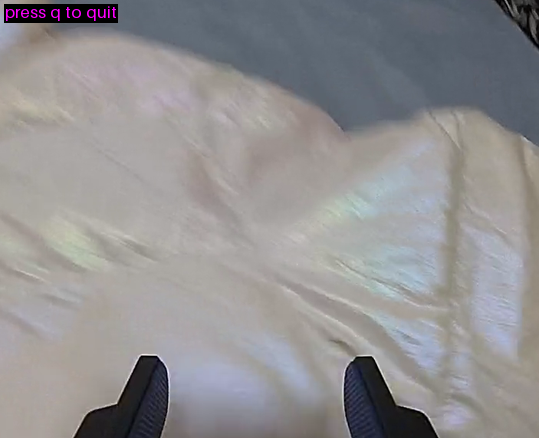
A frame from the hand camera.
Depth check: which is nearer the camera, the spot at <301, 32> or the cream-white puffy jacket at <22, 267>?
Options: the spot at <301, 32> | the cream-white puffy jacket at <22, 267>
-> the cream-white puffy jacket at <22, 267>
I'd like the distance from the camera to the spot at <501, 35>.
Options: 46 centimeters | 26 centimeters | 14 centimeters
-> 46 centimeters
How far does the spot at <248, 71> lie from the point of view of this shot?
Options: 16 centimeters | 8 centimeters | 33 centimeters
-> 33 centimeters
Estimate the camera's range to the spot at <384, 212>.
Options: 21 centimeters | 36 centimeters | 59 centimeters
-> 21 centimeters
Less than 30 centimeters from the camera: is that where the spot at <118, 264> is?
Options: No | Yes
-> Yes
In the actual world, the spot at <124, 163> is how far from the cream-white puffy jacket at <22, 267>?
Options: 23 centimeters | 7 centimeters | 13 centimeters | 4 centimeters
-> 7 centimeters
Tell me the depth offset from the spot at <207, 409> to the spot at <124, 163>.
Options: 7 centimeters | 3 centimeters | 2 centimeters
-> 7 centimeters
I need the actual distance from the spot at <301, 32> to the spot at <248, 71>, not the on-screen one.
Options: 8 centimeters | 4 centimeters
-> 8 centimeters
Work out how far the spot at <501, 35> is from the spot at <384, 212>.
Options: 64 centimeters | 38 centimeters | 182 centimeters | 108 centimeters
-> 38 centimeters
